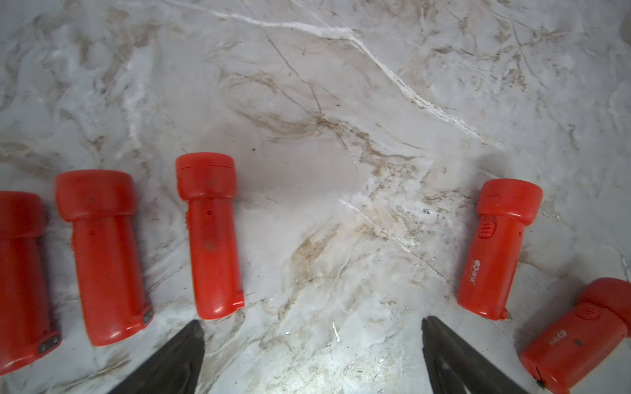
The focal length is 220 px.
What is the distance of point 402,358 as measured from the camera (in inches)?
8.39

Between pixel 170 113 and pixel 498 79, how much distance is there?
360 millimetres

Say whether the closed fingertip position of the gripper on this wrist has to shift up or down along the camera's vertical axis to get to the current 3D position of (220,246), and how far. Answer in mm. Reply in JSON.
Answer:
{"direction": "up", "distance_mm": 21}

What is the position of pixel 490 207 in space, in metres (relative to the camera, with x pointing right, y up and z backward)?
(0.171, -0.002, -0.211)

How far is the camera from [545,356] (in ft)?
0.679

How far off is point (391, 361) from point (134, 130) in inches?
12.48

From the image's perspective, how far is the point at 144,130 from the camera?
207mm

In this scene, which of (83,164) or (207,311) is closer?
(207,311)

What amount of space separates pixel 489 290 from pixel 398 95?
199 millimetres

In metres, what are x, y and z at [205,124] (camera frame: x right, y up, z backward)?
(-0.103, 0.073, -0.214)

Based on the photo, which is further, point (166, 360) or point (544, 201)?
point (544, 201)

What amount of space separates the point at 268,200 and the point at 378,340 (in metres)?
0.165

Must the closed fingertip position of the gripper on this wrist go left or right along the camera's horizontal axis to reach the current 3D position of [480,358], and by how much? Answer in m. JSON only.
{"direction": "right", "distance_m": 0.054}

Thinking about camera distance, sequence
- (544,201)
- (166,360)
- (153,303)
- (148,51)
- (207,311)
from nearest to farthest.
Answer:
1. (166,360)
2. (207,311)
3. (153,303)
4. (148,51)
5. (544,201)

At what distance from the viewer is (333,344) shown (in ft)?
0.679

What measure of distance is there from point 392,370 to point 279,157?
8.71 inches

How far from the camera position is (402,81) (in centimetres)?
24.3

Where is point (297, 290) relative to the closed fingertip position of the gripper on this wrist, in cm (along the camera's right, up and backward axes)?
(-1.3, -2.5, -11.3)

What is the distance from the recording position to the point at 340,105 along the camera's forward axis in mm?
232

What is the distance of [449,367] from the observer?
0.077 meters

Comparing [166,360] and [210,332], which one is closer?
[166,360]

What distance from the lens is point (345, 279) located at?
214mm

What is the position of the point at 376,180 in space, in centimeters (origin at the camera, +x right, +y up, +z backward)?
(6.6, 2.4, -22.8)

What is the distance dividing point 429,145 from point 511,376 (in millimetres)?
237

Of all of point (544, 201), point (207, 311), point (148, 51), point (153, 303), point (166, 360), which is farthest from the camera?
point (544, 201)

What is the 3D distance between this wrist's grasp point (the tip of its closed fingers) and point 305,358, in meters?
0.135

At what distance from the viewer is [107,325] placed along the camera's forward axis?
0.159m
